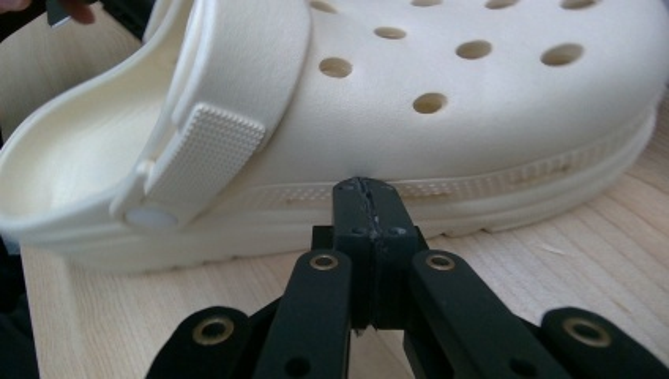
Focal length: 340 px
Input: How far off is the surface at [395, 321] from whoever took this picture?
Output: 0.080 meters
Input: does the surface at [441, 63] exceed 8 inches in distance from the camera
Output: No
